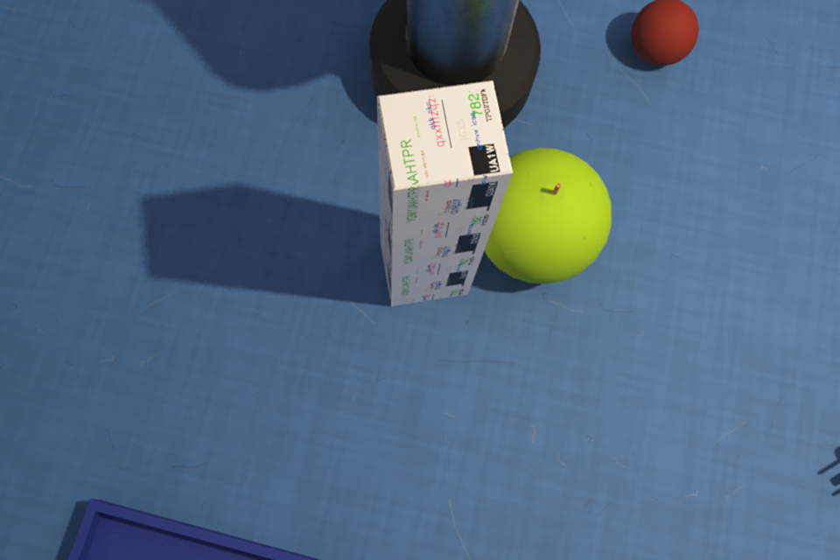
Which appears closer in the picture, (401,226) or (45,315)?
(401,226)

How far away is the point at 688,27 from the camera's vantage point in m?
0.483

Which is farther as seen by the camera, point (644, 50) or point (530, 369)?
point (644, 50)

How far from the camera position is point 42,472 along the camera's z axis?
0.435 metres

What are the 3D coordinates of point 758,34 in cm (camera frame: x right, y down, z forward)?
(21.7, -15.7, 52.6)

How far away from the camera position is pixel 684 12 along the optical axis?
1.584 ft

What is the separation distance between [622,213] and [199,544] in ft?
0.986

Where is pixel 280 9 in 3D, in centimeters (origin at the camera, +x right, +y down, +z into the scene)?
(-8.8, -17.1, 51.7)

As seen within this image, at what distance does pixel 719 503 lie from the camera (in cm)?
44.5

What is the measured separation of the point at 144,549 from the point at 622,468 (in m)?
0.257

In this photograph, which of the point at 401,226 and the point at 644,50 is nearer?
the point at 401,226

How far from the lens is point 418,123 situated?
1.003ft

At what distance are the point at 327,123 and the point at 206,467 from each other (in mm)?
212

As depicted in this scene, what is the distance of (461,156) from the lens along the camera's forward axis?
30.3 cm

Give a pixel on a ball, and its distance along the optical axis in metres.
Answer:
(664,31), 0.482 metres

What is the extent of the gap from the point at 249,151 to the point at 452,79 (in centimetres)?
12.9

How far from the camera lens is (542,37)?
1.704 feet

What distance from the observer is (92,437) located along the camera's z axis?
17.38 inches
